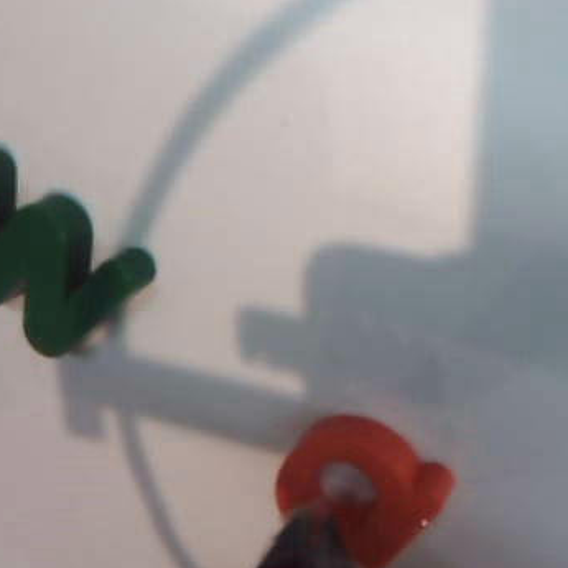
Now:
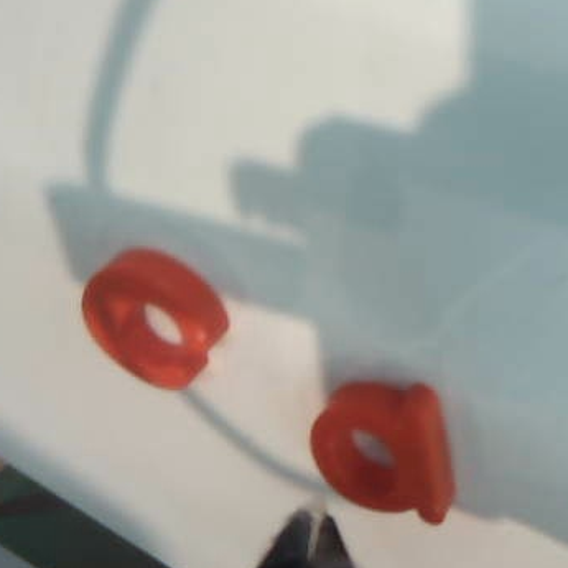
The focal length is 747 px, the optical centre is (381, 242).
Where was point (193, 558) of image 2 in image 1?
out of view
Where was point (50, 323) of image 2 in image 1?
out of view
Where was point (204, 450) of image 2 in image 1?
out of view
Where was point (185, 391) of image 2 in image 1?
out of view
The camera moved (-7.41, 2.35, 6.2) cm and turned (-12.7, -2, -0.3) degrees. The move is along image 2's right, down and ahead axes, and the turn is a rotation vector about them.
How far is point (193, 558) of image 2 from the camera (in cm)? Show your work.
Match in image 1: out of view, so can't triangulate
Depth by eye ≈ 15.7 cm
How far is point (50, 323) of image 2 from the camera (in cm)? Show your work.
Match in image 1: out of view, so can't triangulate
Depth by eye ≈ 13.2 cm
